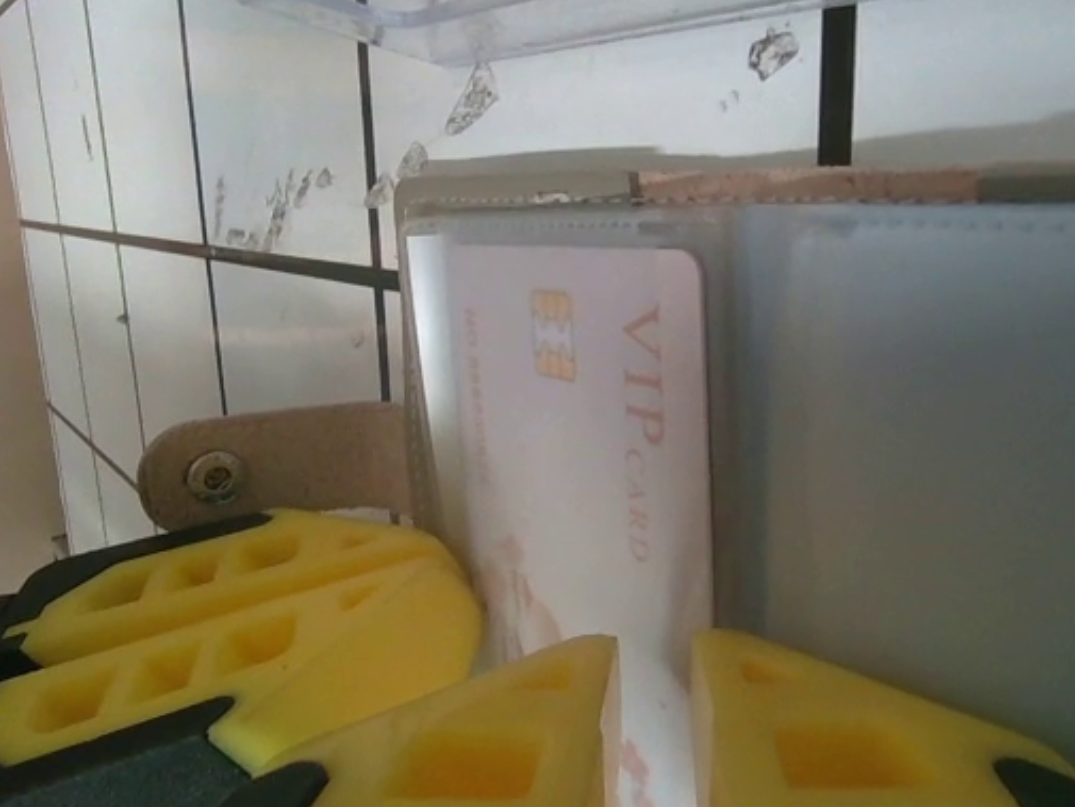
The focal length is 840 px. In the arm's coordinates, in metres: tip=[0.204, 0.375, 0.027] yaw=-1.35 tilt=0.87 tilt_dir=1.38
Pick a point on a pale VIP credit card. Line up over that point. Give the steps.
Pale VIP credit card: at (577, 420)
Spot straight below the gripper: (684, 662)
Offset right in the image ≈ -0.017 m
Offset up in the image ≈ 0.025 m
Image right, in the arm's axes = (cos(yaw), sin(yaw)) = (cos(-1.35), sin(-1.35)) = (0.219, -0.976)
Image up, in the arm's axes = (-sin(yaw), cos(yaw)) = (0.976, 0.219)
Move = offset right * image right + offset up * image up = -0.017 * (0.219, -0.976) + 0.025 * (0.976, 0.219) = (0.021, 0.022) m
Target = tip + move = (0.204, 0.375) + (0.021, 0.022) = (0.225, 0.397) m
Length of the move = sqrt(0.021^2 + 0.022^2) = 0.030 m
Lined up before moving (within 0.02 m)? 0.030 >= 0.02, so no
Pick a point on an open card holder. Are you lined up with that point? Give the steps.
Open card holder: at (982, 526)
Spot straight below the gripper: (684, 662)
Offset right in the image ≈ 0.033 m
Offset up in the image ≈ 0.023 m
Image right, in the arm's axes = (cos(yaw), sin(yaw)) = (cos(-1.35), sin(-1.35)) = (0.219, -0.976)
Image up, in the arm's axes = (-sin(yaw), cos(yaw)) = (0.976, 0.219)
Move = offset right * image right + offset up * image up = 0.033 * (0.219, -0.976) + 0.023 * (0.976, 0.219) = (0.030, -0.027) m
Target = tip + move = (0.204, 0.375) + (0.030, -0.027) = (0.234, 0.348) m
Length of the move = sqrt(0.030^2 + (-0.027)^2) = 0.040 m
Lined up (within 0.02 m)? 0.040 >= 0.02, so no
